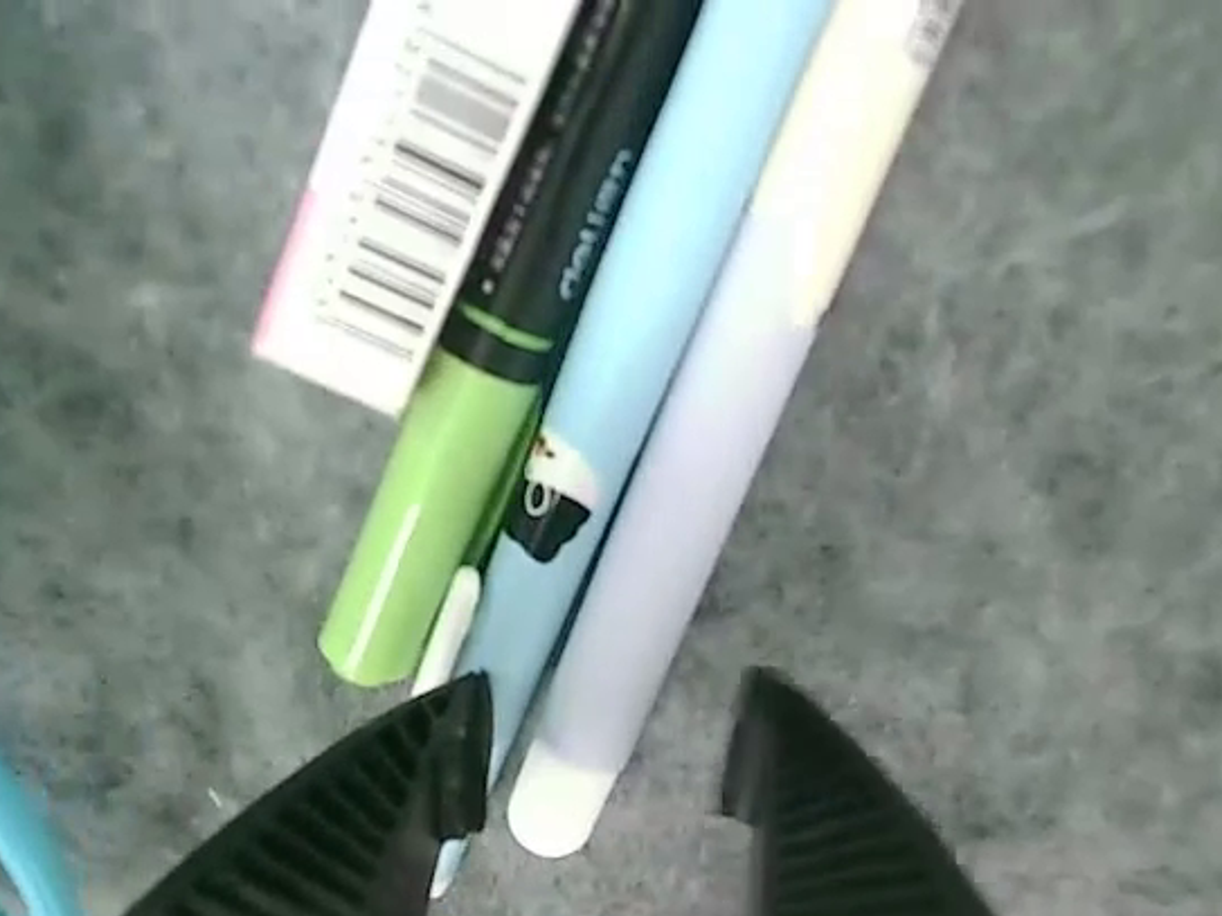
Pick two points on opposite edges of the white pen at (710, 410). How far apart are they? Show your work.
Physical size ≈ 1.2 cm
Opposite edges: (669, 392), (770, 436)
Size in pixels = √((770 − 669)² + (436 − 392)²) = 110 px
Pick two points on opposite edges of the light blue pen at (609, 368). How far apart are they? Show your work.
Physical size ≈ 1.2 cm
Opposite edges: (567, 351), (664, 392)
Size in pixels = √((664 − 567)² + (392 − 351)²) = 105 px
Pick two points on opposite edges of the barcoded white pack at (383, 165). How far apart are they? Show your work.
Physical size ≈ 1.6 cm
Opposite edges: (323, 140), (489, 210)
Size in pixels = √((489 − 323)² + (210 − 140)²) = 180 px
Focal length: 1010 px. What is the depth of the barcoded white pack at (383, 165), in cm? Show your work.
Distance = focal length × physical size / size in pixels = 1010 × 1.6 / 180 = 9.0 cm
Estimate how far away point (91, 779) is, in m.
0.136
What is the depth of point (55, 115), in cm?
10.5
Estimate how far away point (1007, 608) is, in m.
0.123
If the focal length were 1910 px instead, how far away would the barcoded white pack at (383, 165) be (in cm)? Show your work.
Distance = focal length × physical size / size in pixels = 1910 × 1.6 / 180 = 17.0 cm
